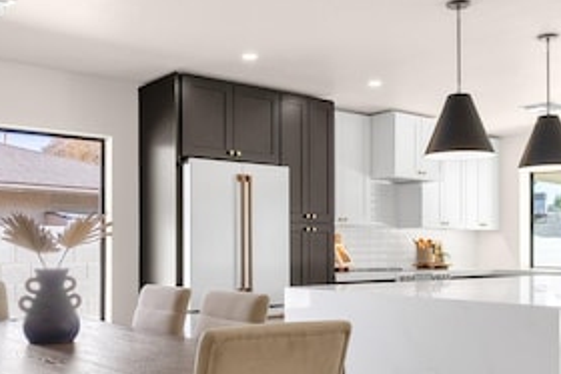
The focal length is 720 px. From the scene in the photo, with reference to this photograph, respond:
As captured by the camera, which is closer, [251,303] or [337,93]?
[251,303]

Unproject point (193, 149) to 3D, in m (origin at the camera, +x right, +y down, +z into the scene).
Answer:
(-0.62, -0.26, 5.15)

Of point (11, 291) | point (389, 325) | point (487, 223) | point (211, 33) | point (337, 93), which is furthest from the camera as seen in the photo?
point (487, 223)

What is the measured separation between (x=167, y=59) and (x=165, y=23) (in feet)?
2.48

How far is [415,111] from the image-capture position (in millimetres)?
6776

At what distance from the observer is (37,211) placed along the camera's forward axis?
5158 millimetres

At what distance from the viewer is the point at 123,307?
5.28 metres

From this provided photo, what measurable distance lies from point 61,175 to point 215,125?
1.19 meters

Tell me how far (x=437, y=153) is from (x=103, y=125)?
2667 mm

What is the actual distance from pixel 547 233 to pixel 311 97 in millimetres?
3519

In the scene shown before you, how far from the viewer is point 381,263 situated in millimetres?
7267

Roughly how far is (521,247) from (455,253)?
71cm

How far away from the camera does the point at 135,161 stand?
18.0 ft

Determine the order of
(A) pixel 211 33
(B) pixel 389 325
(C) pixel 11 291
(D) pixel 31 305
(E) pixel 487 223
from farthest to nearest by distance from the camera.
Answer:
(E) pixel 487 223 > (C) pixel 11 291 > (A) pixel 211 33 > (B) pixel 389 325 > (D) pixel 31 305

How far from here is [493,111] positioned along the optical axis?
659 cm

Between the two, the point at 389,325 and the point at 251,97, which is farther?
the point at 251,97

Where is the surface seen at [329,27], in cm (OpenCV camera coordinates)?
(28, -91, 420)

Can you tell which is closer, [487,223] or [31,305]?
[31,305]

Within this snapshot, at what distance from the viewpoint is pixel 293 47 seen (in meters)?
4.60

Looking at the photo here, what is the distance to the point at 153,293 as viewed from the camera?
11.6 ft

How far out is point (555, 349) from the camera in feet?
9.09

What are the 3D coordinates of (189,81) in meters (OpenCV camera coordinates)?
(-0.66, -0.75, 5.23)

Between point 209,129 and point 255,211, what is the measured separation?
70 cm
